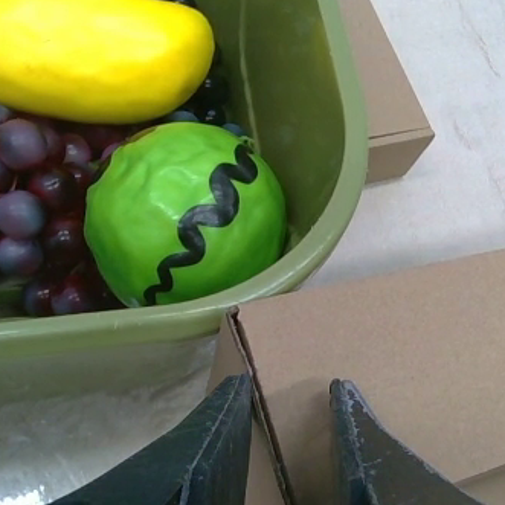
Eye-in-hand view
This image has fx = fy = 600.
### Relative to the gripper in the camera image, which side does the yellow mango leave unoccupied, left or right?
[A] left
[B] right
[B] right

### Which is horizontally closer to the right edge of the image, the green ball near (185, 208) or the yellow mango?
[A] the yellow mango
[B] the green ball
[B] the green ball

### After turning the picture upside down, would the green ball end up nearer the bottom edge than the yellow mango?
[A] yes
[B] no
[B] no

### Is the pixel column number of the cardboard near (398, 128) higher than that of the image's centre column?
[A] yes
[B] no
[A] yes

